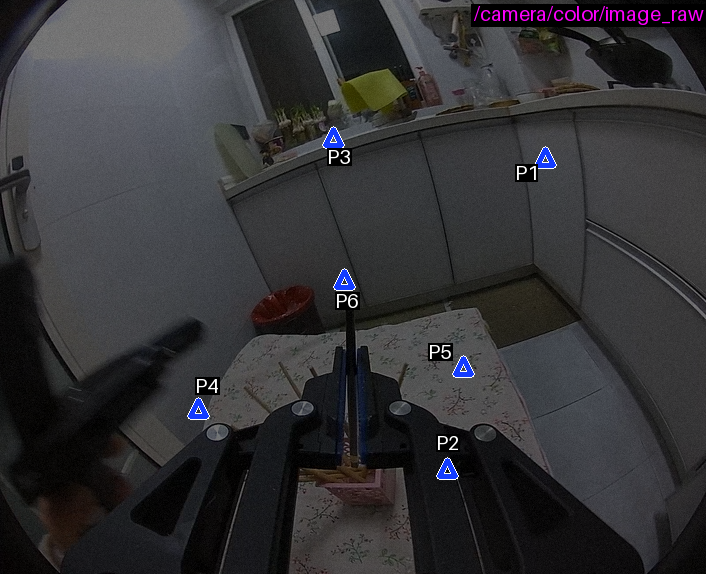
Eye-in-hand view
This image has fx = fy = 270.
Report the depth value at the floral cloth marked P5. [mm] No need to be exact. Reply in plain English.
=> Maybe 452 mm.
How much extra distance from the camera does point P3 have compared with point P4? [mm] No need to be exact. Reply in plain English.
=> 740 mm farther.
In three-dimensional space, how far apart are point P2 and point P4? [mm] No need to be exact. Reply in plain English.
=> Best guess: 776 mm.
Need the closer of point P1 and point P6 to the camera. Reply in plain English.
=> Point P1 is nearer.
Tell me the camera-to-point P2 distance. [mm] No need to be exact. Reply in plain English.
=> Close to 61 mm.
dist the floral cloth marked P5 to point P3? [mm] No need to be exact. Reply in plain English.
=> Close to 1377 mm.
